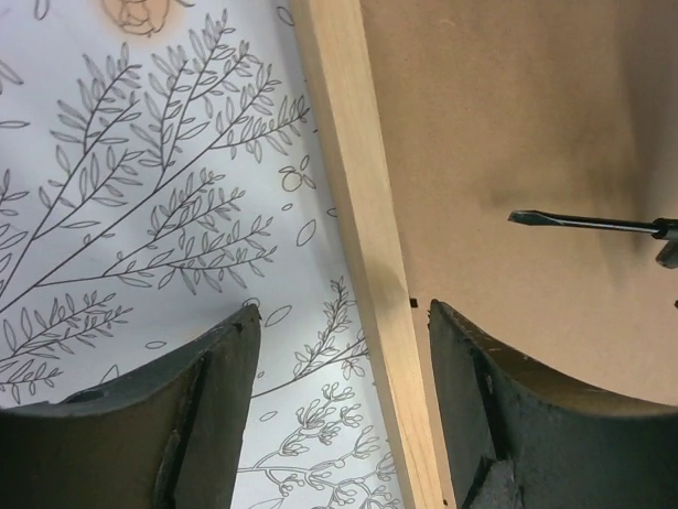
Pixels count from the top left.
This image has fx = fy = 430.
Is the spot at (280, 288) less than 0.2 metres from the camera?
Yes.
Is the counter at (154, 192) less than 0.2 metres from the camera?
Yes.
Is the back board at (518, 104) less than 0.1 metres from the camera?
No.
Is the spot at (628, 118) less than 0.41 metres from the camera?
Yes.
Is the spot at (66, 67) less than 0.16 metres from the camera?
Yes.
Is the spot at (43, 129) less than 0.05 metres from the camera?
No.
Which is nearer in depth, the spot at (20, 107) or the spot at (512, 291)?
spot at (20, 107)
